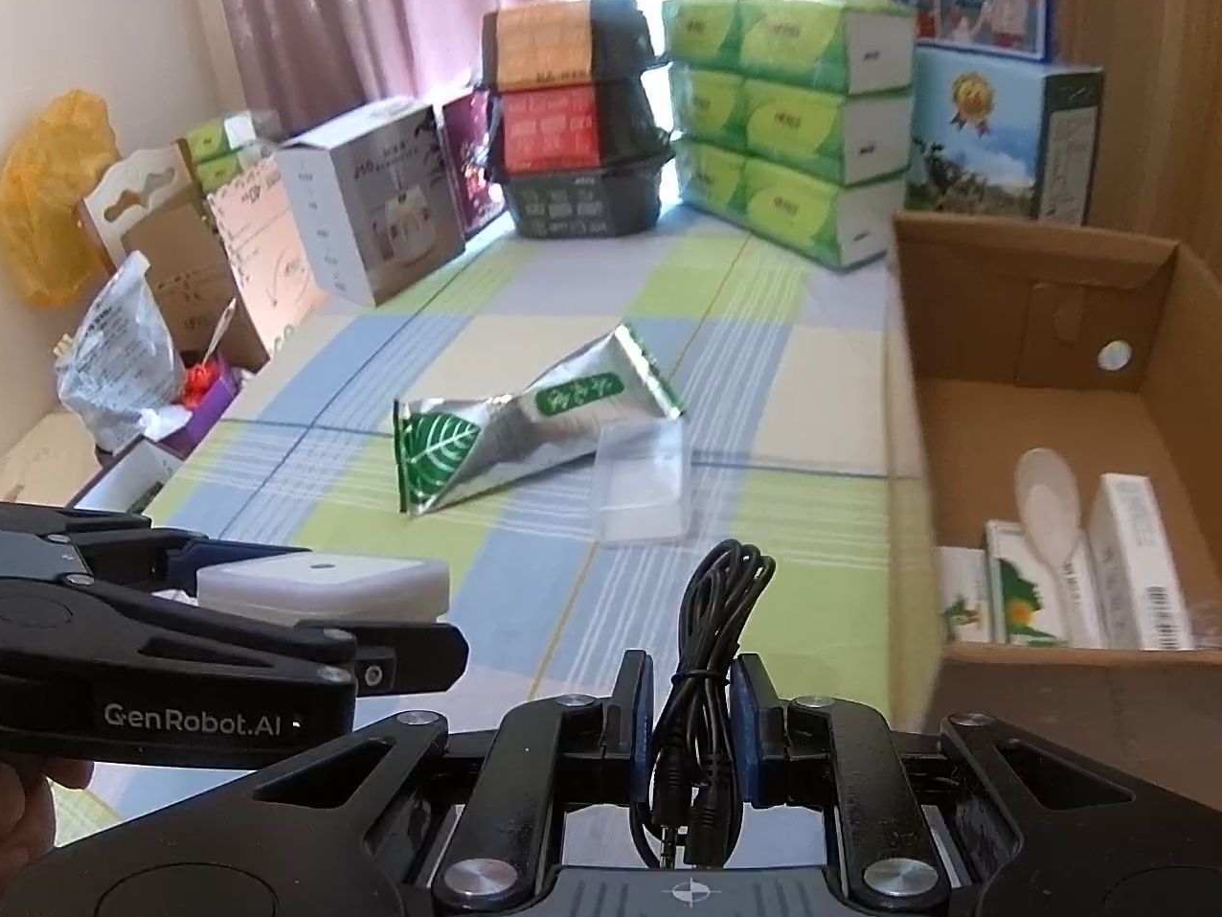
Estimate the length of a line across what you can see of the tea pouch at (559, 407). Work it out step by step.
Physical size ≈ 19.0 cm
Endpoints: (397, 463), (659, 373)
Apparent size = sqrt((659 - 397)^2 + (463 - 373)^2) = 277 px
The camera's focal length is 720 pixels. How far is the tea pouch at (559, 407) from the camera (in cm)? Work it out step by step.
Distance from the camera = focal length * physical size / apparent size = 720 * 19.0 / 277 = 49.4 cm
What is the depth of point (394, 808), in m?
0.069
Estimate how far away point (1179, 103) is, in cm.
55.9
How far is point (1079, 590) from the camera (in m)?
0.313
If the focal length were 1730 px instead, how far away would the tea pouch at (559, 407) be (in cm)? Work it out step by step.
Distance from the camera = focal length * physical size / apparent size = 1730 * 19.0 / 277 = 118.7 cm
